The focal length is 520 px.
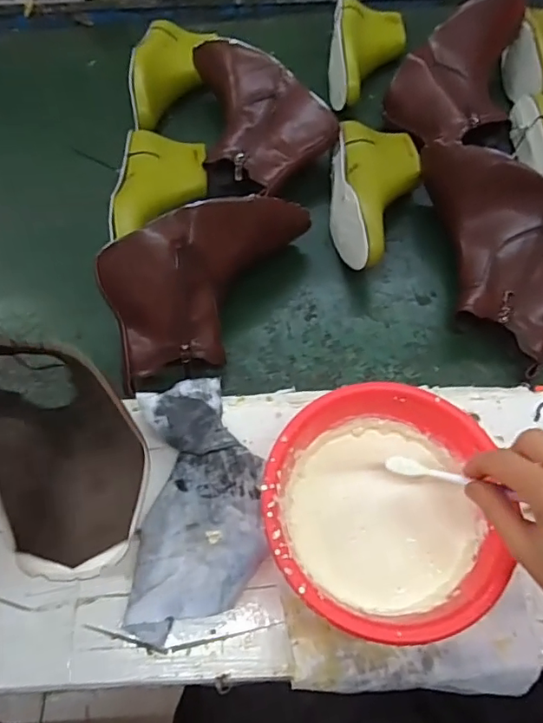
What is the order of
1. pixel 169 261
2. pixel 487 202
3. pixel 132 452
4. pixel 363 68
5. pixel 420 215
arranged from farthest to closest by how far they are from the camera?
pixel 363 68 → pixel 420 215 → pixel 487 202 → pixel 169 261 → pixel 132 452

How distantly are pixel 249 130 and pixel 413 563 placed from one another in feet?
1.758

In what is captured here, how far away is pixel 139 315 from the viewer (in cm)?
51.8

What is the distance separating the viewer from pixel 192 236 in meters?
0.520

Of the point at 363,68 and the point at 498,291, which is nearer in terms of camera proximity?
the point at 498,291

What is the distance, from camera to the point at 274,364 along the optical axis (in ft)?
1.886

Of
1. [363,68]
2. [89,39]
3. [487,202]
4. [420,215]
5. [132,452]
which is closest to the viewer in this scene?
[132,452]

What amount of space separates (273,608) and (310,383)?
229mm

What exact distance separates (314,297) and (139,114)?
36.3cm

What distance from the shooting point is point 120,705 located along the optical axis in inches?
41.53

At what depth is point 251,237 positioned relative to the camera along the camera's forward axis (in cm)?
56.2

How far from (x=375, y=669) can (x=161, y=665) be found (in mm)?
169

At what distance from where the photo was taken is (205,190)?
674mm

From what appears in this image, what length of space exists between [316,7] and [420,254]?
1.781ft

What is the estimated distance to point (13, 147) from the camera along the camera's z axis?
74.1cm

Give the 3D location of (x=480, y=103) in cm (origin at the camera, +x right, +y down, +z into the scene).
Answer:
(27.3, -33.6, 67.7)

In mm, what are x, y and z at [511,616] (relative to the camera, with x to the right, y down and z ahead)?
(197, 209, 426)

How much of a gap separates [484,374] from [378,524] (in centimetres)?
22.2

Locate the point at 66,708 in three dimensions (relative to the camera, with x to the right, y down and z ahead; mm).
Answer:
(-412, 698, 1042)

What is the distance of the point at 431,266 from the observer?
0.632m

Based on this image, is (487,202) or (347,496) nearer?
(347,496)

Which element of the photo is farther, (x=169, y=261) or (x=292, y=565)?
(x=169, y=261)

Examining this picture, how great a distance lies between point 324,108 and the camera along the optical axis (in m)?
0.651
